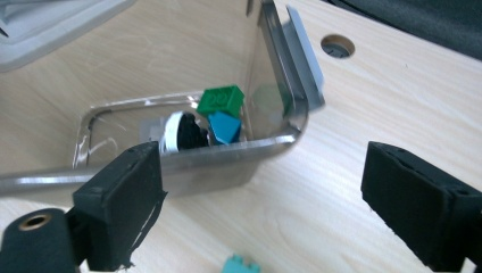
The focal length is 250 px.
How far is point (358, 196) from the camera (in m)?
0.26
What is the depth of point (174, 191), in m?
0.25
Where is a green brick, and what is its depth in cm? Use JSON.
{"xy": [221, 101], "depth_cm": 26.8}
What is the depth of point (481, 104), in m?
0.32
